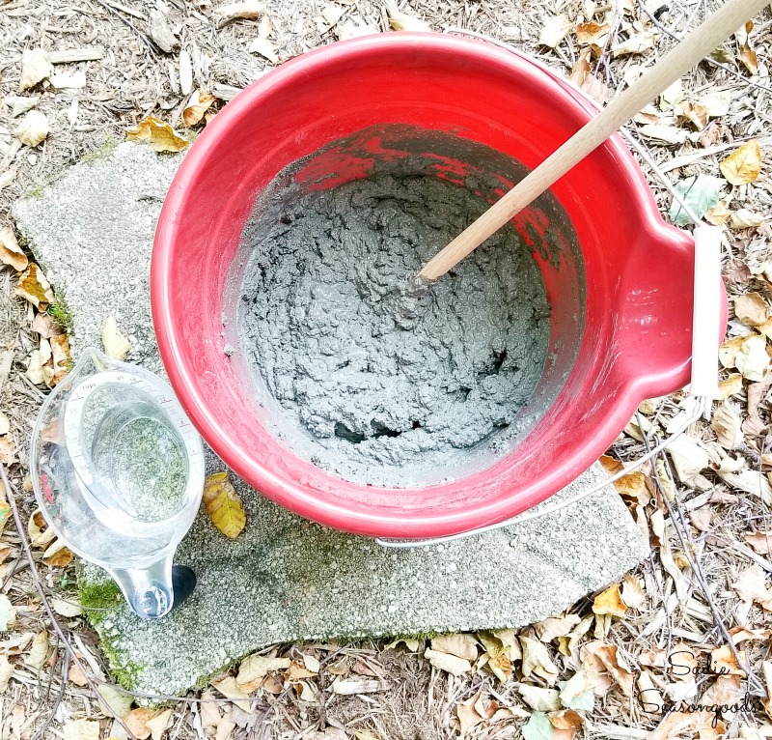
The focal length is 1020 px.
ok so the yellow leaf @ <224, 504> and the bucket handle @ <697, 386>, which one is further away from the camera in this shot The yellow leaf
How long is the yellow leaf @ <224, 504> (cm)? 5.1 centimeters
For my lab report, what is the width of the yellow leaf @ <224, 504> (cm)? 2.7 centimeters
